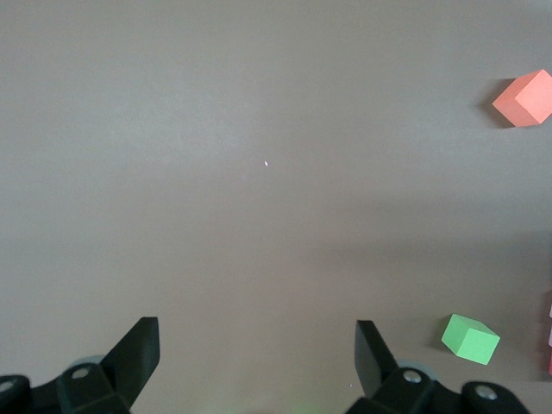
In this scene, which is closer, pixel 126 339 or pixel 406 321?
pixel 126 339

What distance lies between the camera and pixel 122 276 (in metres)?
0.66

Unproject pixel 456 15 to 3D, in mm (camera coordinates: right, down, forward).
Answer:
(309, -338, 574)

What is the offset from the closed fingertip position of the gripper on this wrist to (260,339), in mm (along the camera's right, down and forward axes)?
(-27, 196, 505)

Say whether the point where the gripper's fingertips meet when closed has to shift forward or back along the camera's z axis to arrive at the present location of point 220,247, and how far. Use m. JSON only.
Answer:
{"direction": "forward", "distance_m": 0.479}

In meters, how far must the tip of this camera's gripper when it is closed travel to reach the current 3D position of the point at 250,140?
0.49

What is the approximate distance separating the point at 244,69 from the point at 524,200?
1.870 feet

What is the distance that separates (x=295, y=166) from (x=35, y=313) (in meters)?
0.60

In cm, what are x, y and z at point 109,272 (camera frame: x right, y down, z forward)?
(-33.4, 12.1, 65.5)

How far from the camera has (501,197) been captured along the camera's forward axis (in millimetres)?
618

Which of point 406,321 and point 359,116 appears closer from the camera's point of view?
point 359,116

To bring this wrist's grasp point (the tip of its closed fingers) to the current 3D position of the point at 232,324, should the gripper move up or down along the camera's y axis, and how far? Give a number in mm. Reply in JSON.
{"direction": "down", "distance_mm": 165}

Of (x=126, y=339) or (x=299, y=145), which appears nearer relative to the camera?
(x=126, y=339)

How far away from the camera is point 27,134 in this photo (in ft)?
2.03

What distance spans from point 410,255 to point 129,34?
2.144ft

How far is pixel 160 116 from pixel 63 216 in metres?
0.27

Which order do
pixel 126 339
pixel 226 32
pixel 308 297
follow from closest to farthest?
1. pixel 126 339
2. pixel 226 32
3. pixel 308 297

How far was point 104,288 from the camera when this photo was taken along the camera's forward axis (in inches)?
25.99

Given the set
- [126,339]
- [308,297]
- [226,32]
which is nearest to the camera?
[126,339]

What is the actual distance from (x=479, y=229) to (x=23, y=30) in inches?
35.67

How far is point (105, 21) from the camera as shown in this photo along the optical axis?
0.59 m

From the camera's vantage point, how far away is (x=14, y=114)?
0.61 metres

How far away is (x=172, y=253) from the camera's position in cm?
64.6

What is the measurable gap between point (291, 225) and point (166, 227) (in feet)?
0.78

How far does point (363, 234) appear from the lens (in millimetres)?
633

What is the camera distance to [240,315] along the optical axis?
66.2 cm

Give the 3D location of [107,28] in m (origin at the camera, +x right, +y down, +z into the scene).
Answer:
(-0.304, -0.324, 0.588)
